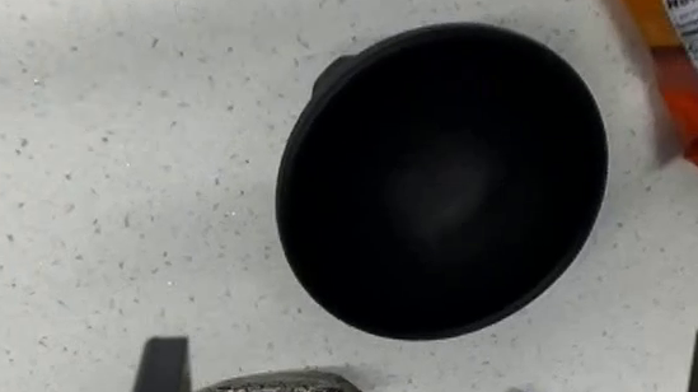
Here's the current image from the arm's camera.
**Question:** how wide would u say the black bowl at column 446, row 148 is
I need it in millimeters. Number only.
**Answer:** 118

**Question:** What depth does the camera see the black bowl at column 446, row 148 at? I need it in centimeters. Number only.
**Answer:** 35.2

